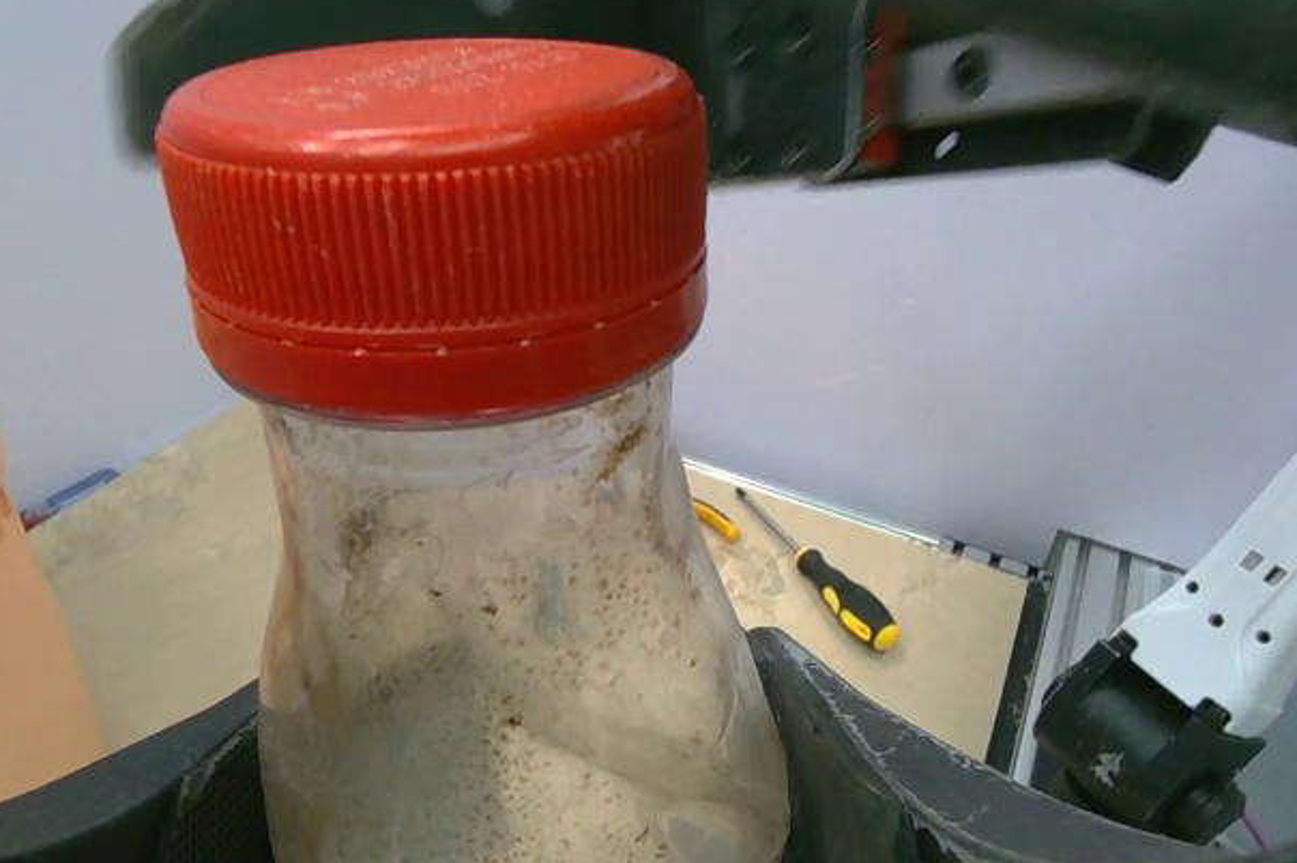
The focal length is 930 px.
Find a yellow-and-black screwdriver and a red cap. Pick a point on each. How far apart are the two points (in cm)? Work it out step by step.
Yellow-and-black screwdriver: pixel (868, 621), depth: about 63.2 cm
Red cap: pixel (436, 192), depth: about 5.7 cm
Difference in the image plane: about 21.7 cm
Depth difference = 63.2 - 5.7 = 57.5 cm
Total distance = sqrt(difference in the image plane^2 + depth difference^2) = sqrt(21.7^2 + 57.5^2) = 61.5 cm
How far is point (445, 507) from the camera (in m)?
0.075
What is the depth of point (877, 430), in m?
0.763
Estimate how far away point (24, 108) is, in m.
0.638
